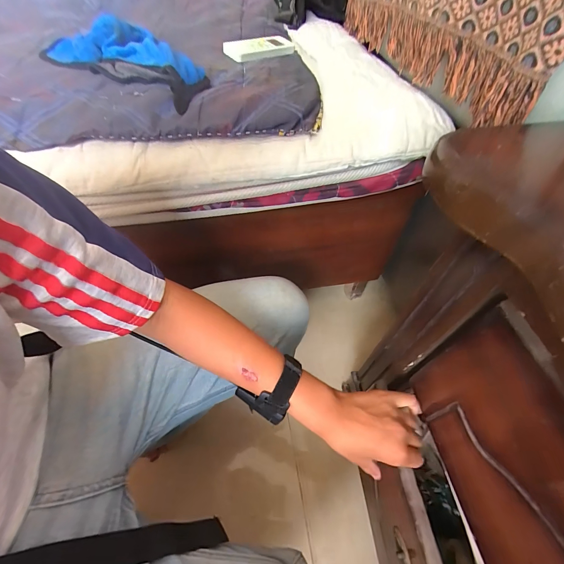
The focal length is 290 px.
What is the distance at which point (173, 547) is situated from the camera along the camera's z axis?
0.315m

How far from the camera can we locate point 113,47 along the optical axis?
0.473 m

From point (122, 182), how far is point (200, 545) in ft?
1.409

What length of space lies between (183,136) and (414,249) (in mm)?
534

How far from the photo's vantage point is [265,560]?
32.8cm

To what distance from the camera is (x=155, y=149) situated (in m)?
0.370

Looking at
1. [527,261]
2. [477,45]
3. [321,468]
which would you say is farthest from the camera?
[321,468]

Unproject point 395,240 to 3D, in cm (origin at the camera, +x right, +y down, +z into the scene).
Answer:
(23.5, -8.7, 61.4)

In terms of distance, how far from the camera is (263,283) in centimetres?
45.0

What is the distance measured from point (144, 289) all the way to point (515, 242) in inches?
11.43

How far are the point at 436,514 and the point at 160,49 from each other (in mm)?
822

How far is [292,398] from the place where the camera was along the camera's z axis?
1.064 feet

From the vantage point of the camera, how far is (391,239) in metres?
0.608

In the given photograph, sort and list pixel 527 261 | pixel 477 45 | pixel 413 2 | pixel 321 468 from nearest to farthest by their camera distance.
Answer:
pixel 527 261 < pixel 477 45 < pixel 413 2 < pixel 321 468

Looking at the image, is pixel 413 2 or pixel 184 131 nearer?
pixel 184 131

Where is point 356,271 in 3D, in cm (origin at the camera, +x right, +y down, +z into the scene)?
(16.9, -2.5, 67.6)

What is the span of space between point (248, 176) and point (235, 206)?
0.053 m

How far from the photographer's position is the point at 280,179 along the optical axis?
0.383m

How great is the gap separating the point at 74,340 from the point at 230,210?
0.245 meters

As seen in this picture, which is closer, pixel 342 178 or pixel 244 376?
pixel 244 376

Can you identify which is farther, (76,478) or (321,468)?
(321,468)

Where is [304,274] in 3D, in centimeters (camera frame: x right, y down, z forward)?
(4.8, -1.7, 64.2)

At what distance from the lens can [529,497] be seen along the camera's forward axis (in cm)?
23.1
